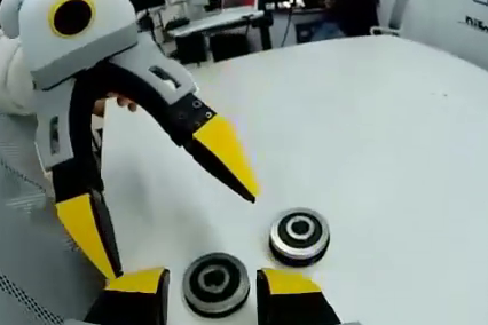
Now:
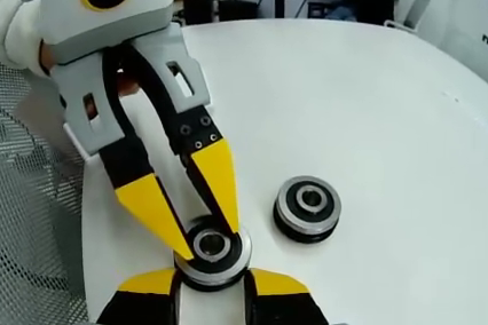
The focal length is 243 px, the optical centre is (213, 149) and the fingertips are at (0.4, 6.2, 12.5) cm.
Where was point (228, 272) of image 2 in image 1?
[232, 299]
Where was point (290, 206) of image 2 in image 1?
[282, 237]
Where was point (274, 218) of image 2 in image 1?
[269, 248]
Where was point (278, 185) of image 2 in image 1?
[270, 220]
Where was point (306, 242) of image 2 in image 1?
[300, 265]
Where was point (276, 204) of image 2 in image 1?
[270, 236]
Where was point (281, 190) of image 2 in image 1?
[272, 224]
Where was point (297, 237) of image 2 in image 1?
[291, 263]
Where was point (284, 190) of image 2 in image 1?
[275, 224]
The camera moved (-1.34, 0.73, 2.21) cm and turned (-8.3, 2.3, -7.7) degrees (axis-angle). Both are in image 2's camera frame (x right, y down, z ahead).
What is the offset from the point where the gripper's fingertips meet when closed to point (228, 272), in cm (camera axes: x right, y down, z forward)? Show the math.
Match in image 1: (232, 299)
Lens distortion: too large to triangulate
Estimated depth ≈ 11.1 cm
Right of the camera ≈ 0.8 cm
Down from the camera ≈ 6.2 cm
Offset = (right, down, depth) - fingertips = (0.8, 6.2, 11.1) - (0.4, 6.2, 12.5) = (0.4, 0.0, -1.4) cm
Would the fingertips close on that exact spot? yes
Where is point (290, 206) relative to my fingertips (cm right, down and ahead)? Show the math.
Match in image 1: (282, 237)
Lens distortion: small
Without the rotation = (282, 237) rotated by (8.3, -2.3, 7.7) degrees = (259, 206)
Parallax in x = 259 - 290 = -31 px
Pixels from centre = 259 - 213 = 46 px
Depth = (focal length * move right - pixels from centre * move ahead) / parallax = (243 * (-1.34) - 46 * 2.21) / (-31) = (-325.62 - 101.66) / (-31) = -427.28 / (-31) = 13.8 cm
Right of the camera ≈ 4.6 cm
Down from the camera ≈ 3.4 cm
Offset = (right, down, depth) - fingertips = (4.6, 3.4, 13.8) - (0.4, 6.2, 12.5) = (4.2, -2.8, 1.3) cm
Would the fingertips close on that exact spot? no
